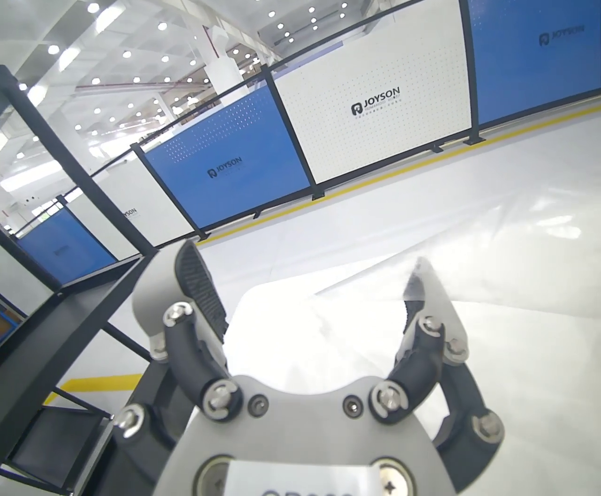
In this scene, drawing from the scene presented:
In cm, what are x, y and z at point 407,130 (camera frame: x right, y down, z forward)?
(87.9, -102.6, 191.7)

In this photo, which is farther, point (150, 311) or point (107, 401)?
point (107, 401)

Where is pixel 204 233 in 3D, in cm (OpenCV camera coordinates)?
(-122.4, -18.2, 267.2)

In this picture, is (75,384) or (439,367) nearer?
(439,367)

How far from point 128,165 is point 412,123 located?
2743mm

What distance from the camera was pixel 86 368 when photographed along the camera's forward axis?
155.7cm

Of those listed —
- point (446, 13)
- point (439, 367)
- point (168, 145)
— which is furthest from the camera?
point (168, 145)

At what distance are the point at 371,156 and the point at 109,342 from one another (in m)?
2.728

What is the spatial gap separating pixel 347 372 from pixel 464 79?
2.354m

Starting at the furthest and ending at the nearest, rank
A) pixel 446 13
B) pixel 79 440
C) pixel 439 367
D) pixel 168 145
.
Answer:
1. pixel 168 145
2. pixel 446 13
3. pixel 79 440
4. pixel 439 367

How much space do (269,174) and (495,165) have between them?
185.3 centimetres

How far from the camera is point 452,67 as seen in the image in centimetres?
160.3

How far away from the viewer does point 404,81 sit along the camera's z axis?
169.9cm

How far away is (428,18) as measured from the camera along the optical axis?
4.704ft

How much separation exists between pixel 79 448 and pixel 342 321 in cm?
170.2

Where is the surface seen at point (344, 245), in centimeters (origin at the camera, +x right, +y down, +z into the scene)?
(25.8, -1.9, 150.3)

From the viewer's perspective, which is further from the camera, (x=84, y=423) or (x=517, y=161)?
(x=517, y=161)

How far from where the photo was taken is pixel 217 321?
0.107 m

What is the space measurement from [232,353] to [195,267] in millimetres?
243

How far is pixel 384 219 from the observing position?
1.561 metres

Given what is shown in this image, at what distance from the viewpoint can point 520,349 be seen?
173 millimetres

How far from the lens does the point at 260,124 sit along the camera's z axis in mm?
1964

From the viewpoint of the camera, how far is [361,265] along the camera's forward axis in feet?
1.075
